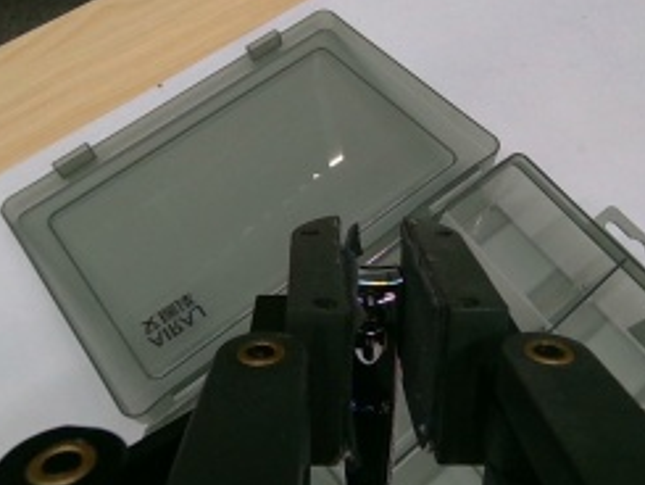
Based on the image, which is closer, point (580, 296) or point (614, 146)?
point (580, 296)

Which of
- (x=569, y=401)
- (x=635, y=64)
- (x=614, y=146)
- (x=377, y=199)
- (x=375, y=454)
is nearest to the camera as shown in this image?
(x=569, y=401)

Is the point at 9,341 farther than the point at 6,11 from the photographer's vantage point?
No

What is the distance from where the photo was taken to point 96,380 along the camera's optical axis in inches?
9.72

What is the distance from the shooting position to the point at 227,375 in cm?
6.9

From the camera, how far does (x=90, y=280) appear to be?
0.257 meters

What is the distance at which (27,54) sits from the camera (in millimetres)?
339

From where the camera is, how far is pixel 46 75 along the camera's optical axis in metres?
0.333

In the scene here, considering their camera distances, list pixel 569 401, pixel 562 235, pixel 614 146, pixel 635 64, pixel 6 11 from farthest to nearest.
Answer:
pixel 6 11
pixel 635 64
pixel 614 146
pixel 562 235
pixel 569 401

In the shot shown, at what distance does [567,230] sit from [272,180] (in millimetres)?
138

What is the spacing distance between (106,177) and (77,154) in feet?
0.057

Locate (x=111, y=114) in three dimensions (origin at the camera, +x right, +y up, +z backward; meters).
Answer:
(-0.108, 0.065, -0.300)

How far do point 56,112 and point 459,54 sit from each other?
8.92 inches

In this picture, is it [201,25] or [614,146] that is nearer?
[614,146]

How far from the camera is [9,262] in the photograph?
268mm

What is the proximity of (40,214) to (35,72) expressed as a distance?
0.362ft

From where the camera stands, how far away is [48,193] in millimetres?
276

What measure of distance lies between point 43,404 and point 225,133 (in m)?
0.151

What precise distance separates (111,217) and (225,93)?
8.7cm

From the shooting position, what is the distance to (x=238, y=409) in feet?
0.207

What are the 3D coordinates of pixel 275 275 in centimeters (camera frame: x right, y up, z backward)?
(-2.1, -1.5, -26.0)

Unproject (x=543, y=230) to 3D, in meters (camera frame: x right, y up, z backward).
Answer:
(0.103, 0.005, -0.263)

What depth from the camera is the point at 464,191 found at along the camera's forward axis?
25.0 cm
